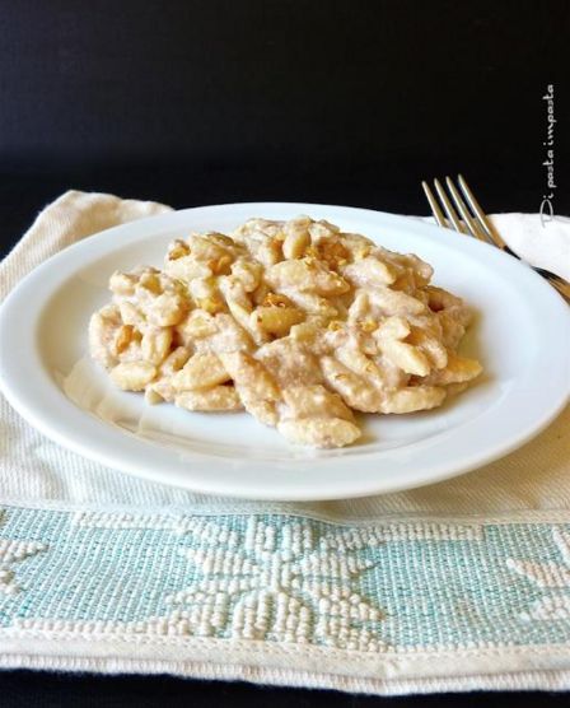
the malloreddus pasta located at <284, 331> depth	60.7 centimetres.
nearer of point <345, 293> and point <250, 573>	Point <250, 573>.
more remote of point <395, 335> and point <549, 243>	Point <549, 243>.
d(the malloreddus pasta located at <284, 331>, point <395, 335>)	4.7 centimetres.
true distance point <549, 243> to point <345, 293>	21.6 centimetres.
